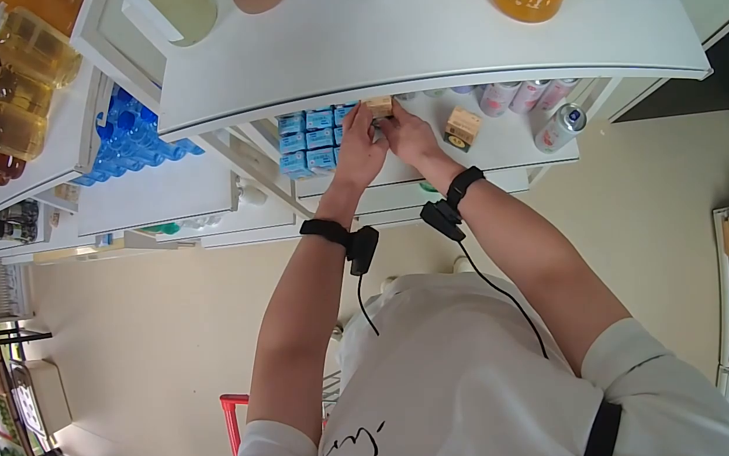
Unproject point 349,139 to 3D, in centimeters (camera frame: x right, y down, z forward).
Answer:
(-2.3, -13.6, 54.3)

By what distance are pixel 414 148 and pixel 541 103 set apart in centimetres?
32.3

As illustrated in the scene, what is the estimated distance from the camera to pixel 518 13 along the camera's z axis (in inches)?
10.14

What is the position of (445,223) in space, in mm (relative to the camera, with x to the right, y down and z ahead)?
(112, -6, 494)

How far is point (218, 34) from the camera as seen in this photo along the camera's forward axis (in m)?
0.306

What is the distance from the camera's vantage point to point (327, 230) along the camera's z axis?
1.614 ft

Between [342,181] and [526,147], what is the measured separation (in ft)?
1.278

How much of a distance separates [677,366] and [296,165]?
0.626 metres

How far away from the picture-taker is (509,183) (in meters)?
1.053

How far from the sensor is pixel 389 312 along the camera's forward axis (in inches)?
19.94

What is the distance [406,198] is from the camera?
1.375m

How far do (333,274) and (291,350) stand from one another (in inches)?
4.85

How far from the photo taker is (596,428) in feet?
0.604

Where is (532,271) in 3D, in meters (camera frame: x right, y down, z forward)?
(0.195, 0.053, 0.389)

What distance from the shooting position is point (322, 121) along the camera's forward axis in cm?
64.0

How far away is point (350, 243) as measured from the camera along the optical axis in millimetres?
518
